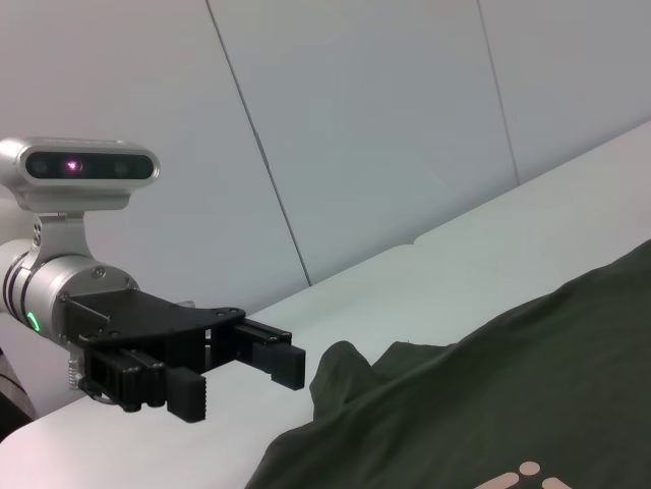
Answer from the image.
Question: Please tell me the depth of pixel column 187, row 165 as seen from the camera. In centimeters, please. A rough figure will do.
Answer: 80 cm

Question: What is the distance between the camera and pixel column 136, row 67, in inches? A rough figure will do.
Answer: 30 in

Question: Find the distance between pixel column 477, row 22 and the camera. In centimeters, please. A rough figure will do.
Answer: 91 cm

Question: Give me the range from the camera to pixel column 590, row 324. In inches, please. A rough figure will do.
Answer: 22 in

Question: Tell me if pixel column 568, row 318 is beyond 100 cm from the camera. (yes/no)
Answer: no

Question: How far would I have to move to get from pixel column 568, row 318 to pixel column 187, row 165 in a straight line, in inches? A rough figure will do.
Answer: 20 in

